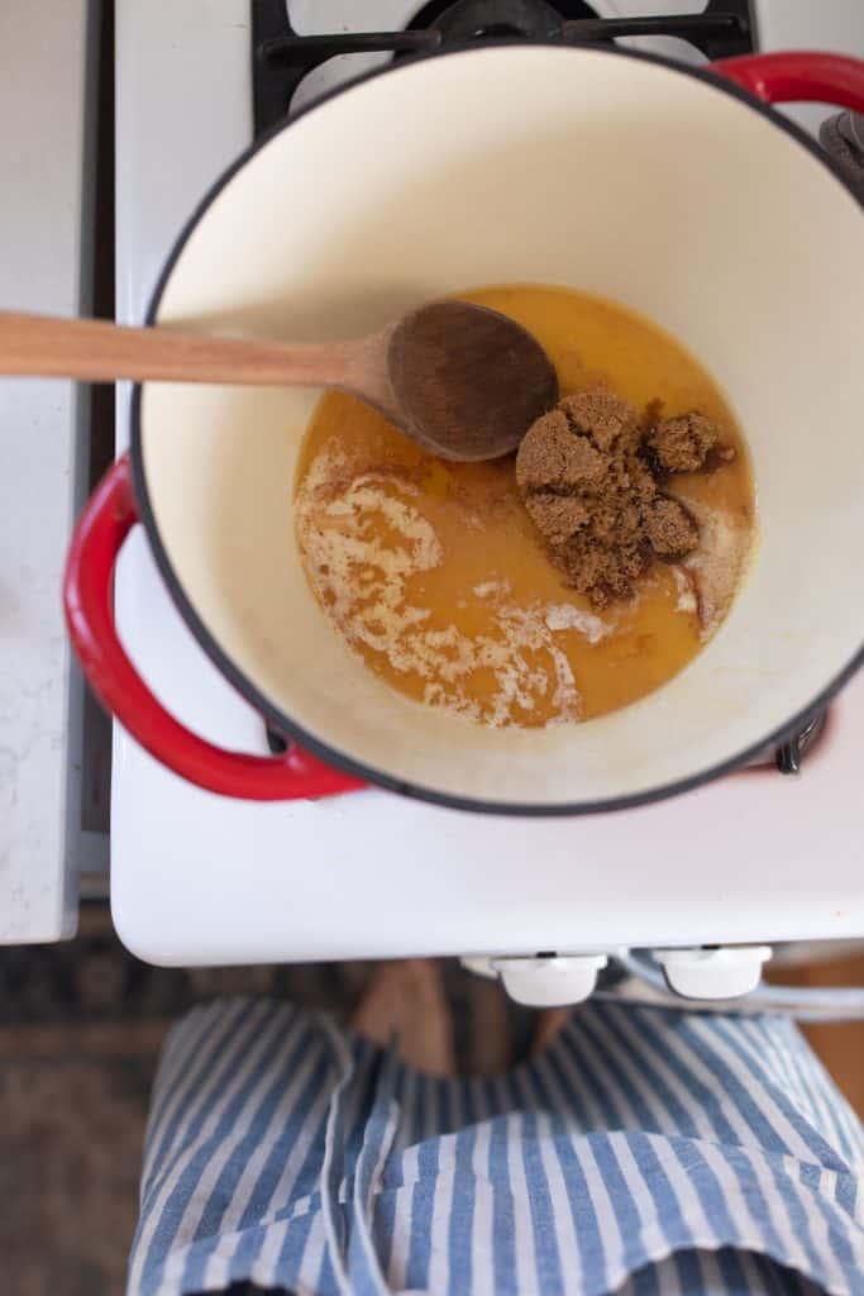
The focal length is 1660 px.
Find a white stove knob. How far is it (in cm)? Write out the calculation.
Position in the image: (714, 971)
Opposite edges: (666, 973), (762, 967)
Apparent size = √((762 − 666)² + (973 − 967)²) = 96 px
True size ≈ 4.2 cm
Depth = focal length × true size ÷ apparent size = 1660 × 4.2 ÷ 96 = 72.6 cm
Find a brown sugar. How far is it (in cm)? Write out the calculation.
Position in the image: (611, 489)
Opposite edges: (598, 605), (619, 398)
Apparent size = √((619 − 598)² + (605 − 398)²) = 208 px
True size ≈ 8.9 cm
Depth = focal length × true size ÷ apparent size = 1660 × 8.9 ÷ 208 = 71.0 cm
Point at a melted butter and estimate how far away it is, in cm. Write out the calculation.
Position in the image: (483, 547)
Opposite edges: (347, 641), (724, 403)
Apparent size = √((724 − 347)² + (641 − 403)²) = 446 px
True size ≈ 19.4 cm
Depth = focal length × true size ÷ apparent size = 1660 × 19.4 ÷ 446 = 72.2 cm
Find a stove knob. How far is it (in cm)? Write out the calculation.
Position in the image: (550, 978)
Opposite edges: (502, 981), (605, 966)
Apparent size = √((605 − 502)² + (981 − 966)²) = 104 px
True size ≈ 4.6 cm
Depth = focal length × true size ÷ apparent size = 1660 × 4.6 ÷ 104 = 73.4 cm
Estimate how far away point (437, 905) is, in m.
0.689
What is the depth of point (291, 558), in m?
0.710
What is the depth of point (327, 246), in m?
0.678
